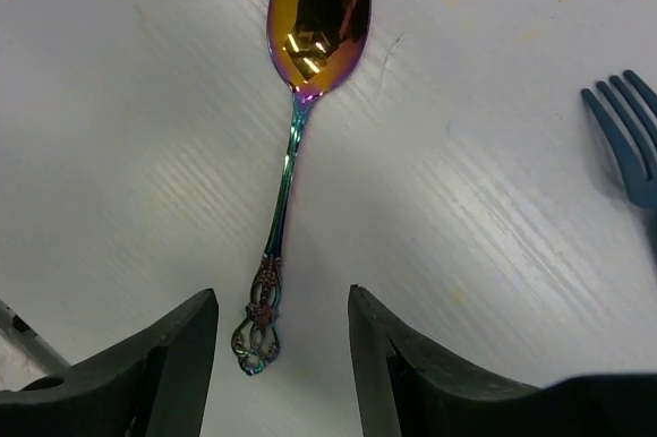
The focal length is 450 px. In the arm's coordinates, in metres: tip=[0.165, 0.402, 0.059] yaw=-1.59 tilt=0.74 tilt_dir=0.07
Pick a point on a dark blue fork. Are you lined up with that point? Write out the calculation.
Dark blue fork: pixel (639, 172)
Where the gripper would land, going straight down: (291, 278)
Offset right in the image ≈ 0.124 m
Offset up in the image ≈ 0.040 m
Image right, in the arm's axes = (cos(yaw), sin(yaw)) = (cos(-1.59), sin(-1.59)) = (-0.019, -1.000)
Image up, in the arm's axes = (-sin(yaw), cos(yaw)) = (1.000, -0.019)
Move = offset right · image right + offset up · image up = 0.124 · (-0.019, -1.000) + 0.040 · (1.000, -0.019) = (0.038, -0.125) m
Goal = tip + move = (0.165, 0.402) + (0.038, -0.125) = (0.203, 0.277) m
Distance to move = √(0.038² + (-0.125)²) = 0.131 m
Lined up (within 0.02 m)? 0.131 ≥ 0.02, so no
